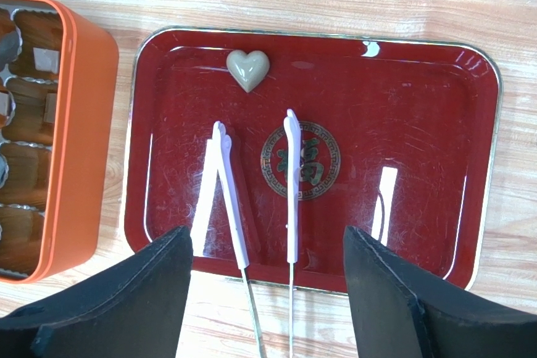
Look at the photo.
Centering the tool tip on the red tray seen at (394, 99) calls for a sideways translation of 3.4 in to the right.
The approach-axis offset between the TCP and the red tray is 5.4 in.
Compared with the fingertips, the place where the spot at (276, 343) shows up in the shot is lower.
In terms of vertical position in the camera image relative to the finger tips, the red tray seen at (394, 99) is further up.
